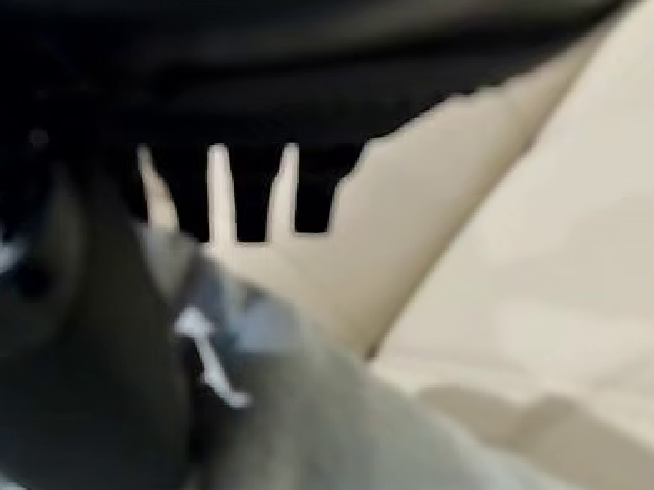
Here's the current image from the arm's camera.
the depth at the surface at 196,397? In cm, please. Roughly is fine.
13cm

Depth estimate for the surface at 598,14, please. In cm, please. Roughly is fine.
7cm

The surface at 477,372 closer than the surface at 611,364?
no

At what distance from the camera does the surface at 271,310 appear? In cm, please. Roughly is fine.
15cm

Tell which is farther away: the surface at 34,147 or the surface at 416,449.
the surface at 416,449

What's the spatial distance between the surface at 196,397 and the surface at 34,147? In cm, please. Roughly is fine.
8cm

